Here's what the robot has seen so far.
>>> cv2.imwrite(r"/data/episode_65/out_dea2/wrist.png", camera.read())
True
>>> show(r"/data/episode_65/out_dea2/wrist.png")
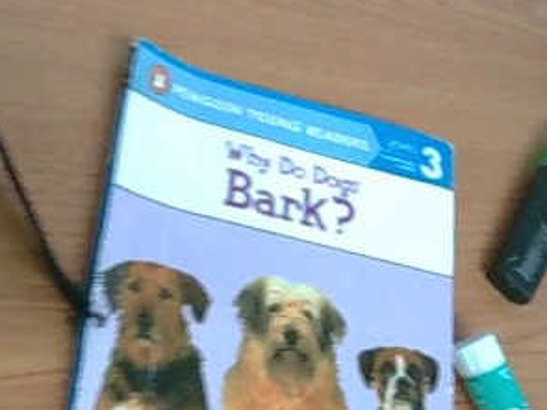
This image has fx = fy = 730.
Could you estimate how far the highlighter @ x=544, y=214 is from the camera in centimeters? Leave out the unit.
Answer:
36.6
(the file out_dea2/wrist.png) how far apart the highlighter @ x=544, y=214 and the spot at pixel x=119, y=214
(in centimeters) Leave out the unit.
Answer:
21.2
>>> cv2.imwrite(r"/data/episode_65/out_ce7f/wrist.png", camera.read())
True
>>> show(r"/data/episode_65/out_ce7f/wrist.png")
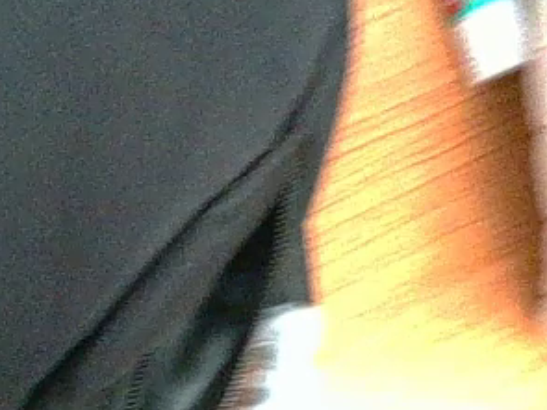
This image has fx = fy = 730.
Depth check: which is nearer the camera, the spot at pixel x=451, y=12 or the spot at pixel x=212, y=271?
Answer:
spot at pixel x=212, y=271
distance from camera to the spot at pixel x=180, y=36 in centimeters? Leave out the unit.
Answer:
17.7
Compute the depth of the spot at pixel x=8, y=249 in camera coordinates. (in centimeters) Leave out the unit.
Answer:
15.1
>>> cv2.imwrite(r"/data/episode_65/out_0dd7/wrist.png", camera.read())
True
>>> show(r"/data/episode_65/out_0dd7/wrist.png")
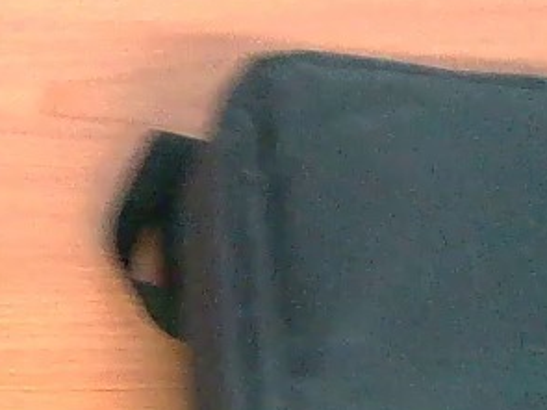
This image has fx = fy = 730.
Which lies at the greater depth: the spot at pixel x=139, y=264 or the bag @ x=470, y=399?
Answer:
spot at pixel x=139, y=264
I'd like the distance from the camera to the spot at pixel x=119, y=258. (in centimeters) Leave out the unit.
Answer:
37.5
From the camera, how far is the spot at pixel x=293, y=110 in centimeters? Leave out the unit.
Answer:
35.3
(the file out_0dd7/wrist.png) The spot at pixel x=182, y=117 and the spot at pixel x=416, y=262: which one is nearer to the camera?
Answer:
spot at pixel x=416, y=262
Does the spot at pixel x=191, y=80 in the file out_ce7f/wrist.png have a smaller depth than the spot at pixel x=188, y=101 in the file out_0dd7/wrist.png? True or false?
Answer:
true
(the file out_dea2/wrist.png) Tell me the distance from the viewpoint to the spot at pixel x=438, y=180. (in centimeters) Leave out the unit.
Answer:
33.2
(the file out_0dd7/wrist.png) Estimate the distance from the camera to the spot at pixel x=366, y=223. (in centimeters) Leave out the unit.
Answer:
33.5
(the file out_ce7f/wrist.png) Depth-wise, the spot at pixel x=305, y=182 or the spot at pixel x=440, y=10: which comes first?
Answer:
spot at pixel x=305, y=182
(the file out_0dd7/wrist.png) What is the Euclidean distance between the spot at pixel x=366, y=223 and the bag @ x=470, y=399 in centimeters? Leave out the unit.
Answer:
8.7
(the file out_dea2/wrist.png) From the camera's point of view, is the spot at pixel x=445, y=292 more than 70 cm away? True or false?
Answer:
false
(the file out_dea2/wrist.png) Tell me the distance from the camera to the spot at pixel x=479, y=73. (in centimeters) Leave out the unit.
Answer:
40.2
